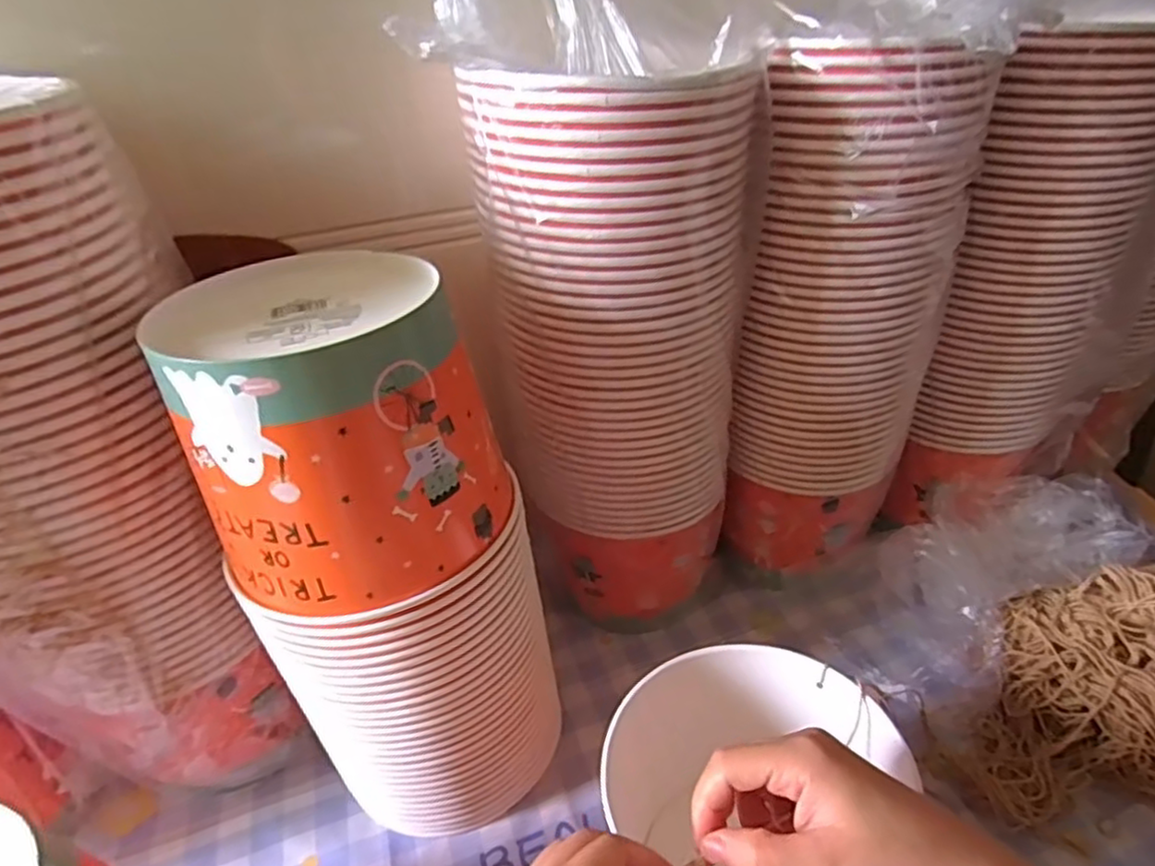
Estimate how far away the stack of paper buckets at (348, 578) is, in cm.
40.2
